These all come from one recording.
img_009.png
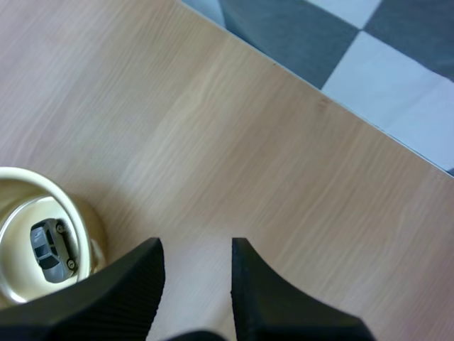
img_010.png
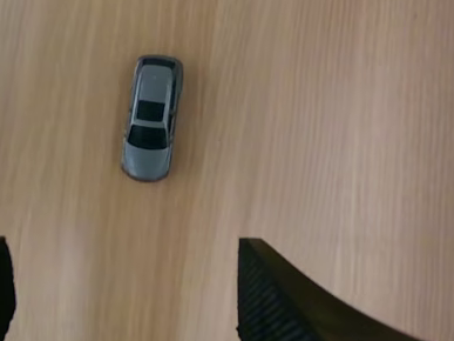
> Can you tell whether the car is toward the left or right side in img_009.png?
left
